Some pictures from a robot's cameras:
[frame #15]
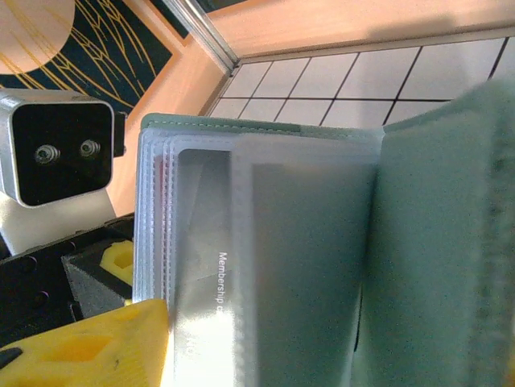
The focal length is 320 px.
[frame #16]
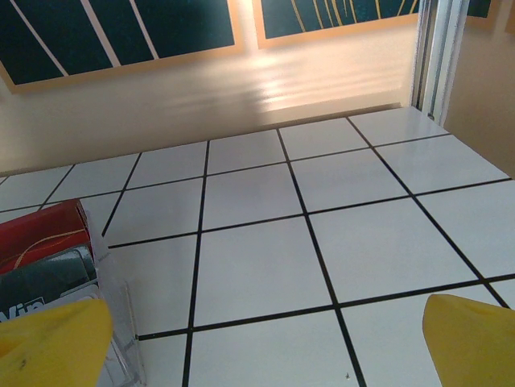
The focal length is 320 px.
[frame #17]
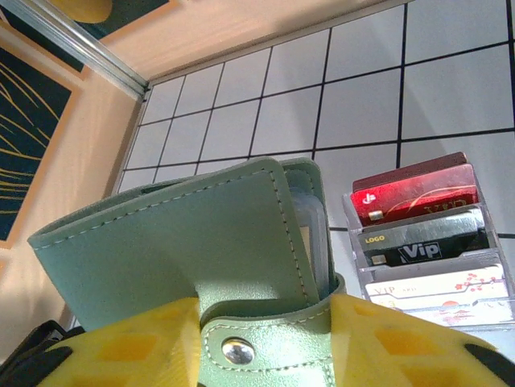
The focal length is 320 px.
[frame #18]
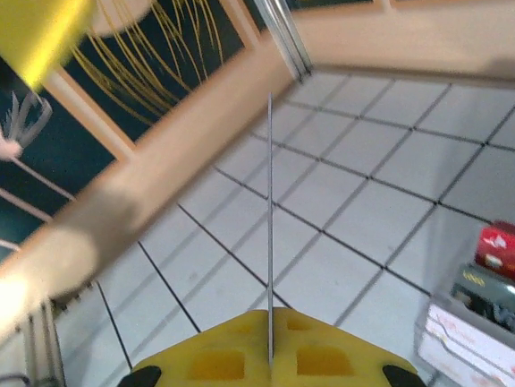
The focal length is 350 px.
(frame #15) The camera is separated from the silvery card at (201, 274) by 8.4 centimeters.
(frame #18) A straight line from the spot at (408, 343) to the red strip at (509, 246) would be 12.4 centimeters long.
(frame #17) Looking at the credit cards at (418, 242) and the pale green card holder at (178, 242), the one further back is the credit cards.
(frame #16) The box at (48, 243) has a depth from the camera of 21.5 centimeters.
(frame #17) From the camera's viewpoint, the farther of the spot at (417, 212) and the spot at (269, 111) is the spot at (269, 111).
